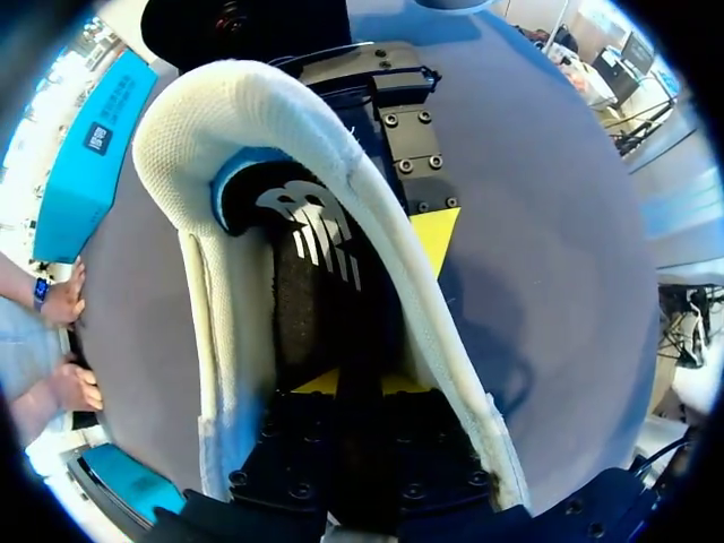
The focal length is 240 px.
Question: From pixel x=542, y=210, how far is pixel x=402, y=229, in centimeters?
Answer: I'd say 14.3 cm.

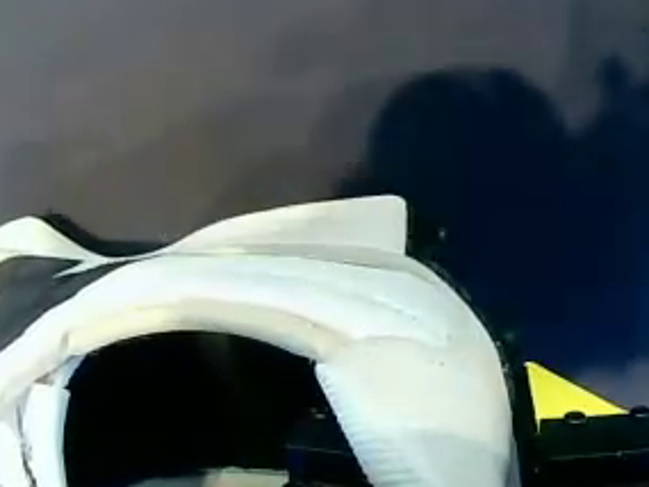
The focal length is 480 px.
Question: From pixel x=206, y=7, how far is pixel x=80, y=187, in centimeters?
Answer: I'd say 9.0 cm.

